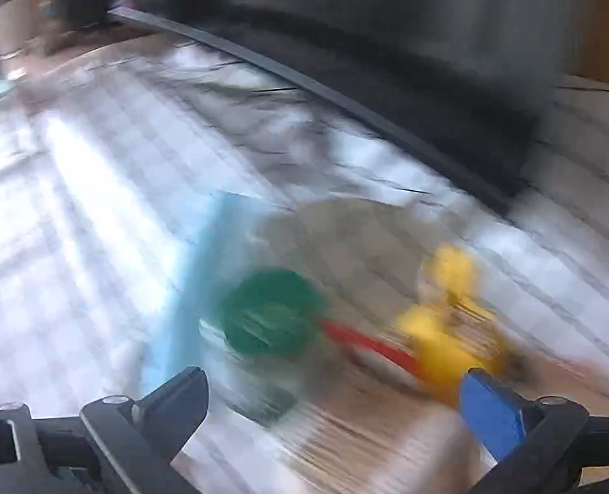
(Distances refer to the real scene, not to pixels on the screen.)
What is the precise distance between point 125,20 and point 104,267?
0.462 meters

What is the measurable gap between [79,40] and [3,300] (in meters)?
0.586

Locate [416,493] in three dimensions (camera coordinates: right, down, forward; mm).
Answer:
(56, 126, 218)

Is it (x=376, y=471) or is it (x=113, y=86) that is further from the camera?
(x=113, y=86)

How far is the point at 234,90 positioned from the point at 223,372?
365 millimetres

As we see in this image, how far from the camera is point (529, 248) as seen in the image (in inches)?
14.49

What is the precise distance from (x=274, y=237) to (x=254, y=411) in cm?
14.9

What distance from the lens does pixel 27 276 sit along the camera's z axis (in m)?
0.407

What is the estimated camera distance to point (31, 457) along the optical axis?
0.207 ft

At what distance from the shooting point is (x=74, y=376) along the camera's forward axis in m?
0.335

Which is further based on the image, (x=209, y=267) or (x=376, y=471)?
(x=209, y=267)

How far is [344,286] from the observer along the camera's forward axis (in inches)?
15.06

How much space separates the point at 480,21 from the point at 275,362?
24.7 centimetres

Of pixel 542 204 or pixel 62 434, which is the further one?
pixel 542 204

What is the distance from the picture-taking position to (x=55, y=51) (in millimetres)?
769

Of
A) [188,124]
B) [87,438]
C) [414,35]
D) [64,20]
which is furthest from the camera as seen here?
[64,20]

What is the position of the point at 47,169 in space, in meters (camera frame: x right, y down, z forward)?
(-0.309, -0.095, 0.515)

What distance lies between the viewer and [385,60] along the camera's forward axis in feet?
1.143

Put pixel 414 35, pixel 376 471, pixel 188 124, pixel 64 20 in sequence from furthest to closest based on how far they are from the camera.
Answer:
pixel 64 20 > pixel 188 124 > pixel 414 35 > pixel 376 471

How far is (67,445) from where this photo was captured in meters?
0.075

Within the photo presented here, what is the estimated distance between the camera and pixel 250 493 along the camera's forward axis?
27.3 cm

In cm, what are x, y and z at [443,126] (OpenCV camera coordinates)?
(9.9, -8.8, 33.1)

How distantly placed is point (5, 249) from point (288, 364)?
0.354 meters
